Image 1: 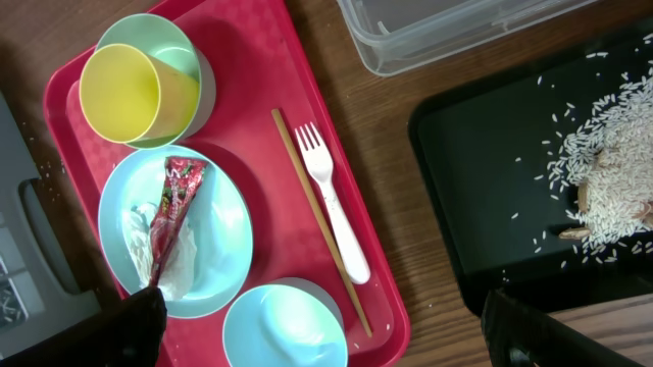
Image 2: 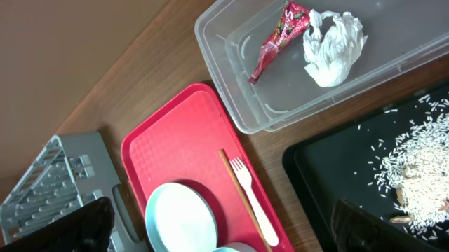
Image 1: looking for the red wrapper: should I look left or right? left
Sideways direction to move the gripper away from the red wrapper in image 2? left
